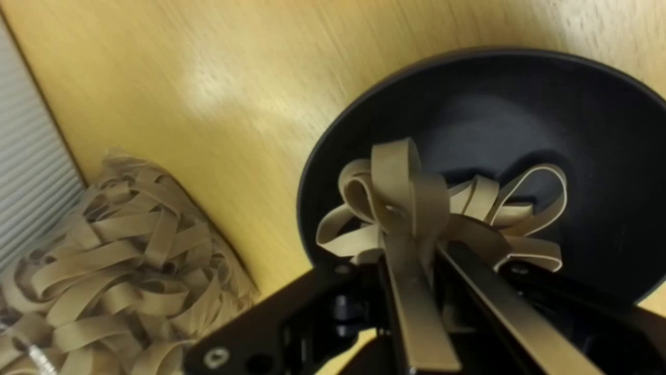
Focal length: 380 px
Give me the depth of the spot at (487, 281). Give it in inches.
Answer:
4.2
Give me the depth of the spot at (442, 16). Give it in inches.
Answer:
7.3
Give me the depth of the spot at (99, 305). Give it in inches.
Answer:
8.0
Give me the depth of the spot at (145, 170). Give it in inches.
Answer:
10.6
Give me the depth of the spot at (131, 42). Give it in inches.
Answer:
8.9
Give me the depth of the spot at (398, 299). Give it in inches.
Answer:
3.8
